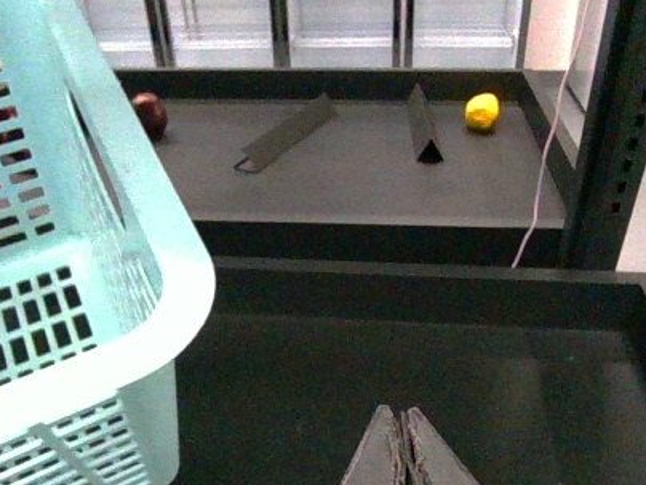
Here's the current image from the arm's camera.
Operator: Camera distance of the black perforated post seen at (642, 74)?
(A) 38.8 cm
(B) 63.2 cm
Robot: (B) 63.2 cm
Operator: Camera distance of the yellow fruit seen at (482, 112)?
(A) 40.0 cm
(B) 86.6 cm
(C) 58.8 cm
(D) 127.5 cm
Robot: (D) 127.5 cm
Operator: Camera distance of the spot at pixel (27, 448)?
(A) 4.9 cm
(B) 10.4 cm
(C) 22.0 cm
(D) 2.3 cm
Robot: (C) 22.0 cm
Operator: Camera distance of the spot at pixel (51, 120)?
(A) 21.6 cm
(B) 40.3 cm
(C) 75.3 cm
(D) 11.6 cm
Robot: (B) 40.3 cm
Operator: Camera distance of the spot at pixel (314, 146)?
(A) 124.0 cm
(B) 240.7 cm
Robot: (A) 124.0 cm
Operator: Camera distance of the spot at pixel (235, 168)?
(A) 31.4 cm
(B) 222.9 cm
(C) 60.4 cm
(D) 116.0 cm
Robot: (D) 116.0 cm
